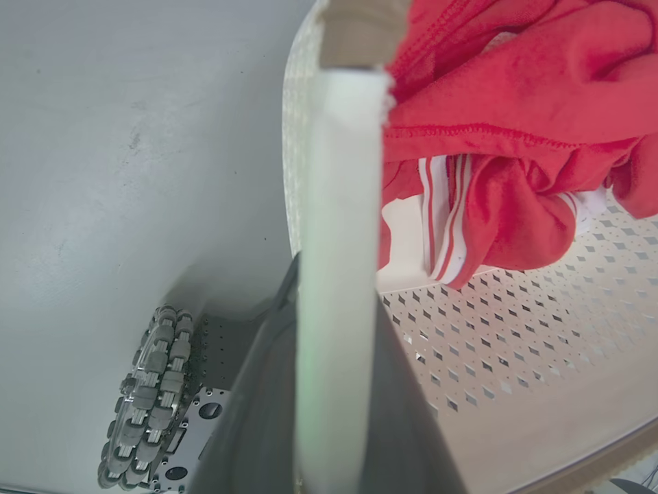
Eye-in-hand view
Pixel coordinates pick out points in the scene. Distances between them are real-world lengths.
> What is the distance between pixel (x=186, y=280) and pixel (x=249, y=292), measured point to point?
93 millimetres
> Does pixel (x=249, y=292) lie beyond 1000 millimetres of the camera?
no
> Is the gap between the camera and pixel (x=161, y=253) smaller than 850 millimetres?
yes
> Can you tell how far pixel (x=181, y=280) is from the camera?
483 millimetres
